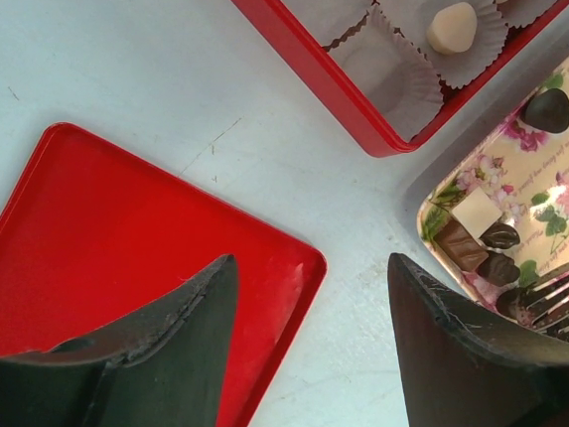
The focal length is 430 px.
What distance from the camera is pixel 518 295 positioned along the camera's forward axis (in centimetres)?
30.0

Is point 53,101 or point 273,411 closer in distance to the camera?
point 53,101

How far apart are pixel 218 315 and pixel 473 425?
72mm

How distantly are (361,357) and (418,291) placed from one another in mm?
226

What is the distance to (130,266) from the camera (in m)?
0.293

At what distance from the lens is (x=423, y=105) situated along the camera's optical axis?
29.2 cm

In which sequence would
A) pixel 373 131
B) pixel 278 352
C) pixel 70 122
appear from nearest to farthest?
pixel 373 131, pixel 70 122, pixel 278 352

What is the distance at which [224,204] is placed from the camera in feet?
0.957

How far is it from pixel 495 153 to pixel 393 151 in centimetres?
10.3

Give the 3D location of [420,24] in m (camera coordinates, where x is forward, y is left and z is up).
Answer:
(0.280, -0.092, 0.128)

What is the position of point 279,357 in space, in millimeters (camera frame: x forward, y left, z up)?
(301, 3, -101)

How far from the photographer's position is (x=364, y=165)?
0.300m

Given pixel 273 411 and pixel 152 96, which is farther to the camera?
pixel 273 411

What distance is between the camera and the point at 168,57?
286 mm

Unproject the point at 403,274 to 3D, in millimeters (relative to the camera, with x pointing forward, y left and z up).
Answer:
(119, -34, -17)

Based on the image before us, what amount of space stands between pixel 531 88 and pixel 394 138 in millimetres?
149

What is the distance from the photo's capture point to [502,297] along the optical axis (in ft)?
1.000

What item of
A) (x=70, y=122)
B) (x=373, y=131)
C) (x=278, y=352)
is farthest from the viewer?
(x=278, y=352)

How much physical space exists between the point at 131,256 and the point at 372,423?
21.2 centimetres

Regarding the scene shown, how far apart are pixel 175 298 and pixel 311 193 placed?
0.665 ft

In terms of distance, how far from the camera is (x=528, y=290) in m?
0.300

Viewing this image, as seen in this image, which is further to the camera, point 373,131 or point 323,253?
point 323,253

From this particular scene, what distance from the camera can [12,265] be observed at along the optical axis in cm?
28.7
